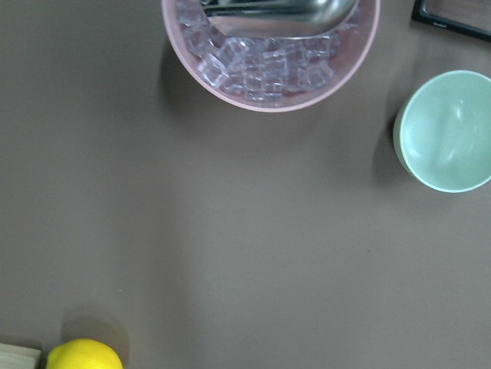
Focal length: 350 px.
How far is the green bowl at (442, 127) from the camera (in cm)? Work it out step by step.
Real size: about 12.5 cm
Opposite edges: (442, 74), (442, 191)
Size in the image = 191 - 74 = 117 px
Depth = focal length * real size / size in the image = 350 * 12.5 / 117 = 37.4 cm
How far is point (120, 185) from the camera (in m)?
0.426
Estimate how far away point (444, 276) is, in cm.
46.1
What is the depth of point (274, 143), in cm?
43.0
